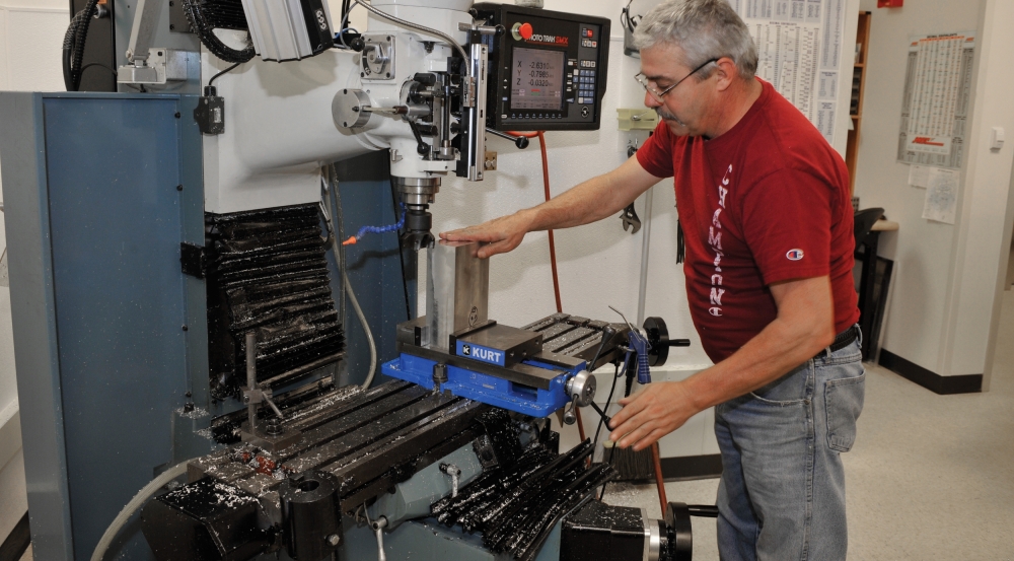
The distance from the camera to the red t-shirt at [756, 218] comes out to 7.3 feet.
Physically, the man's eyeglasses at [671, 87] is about 0.5 feet in length.
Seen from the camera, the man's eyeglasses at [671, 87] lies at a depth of 7.6 feet.
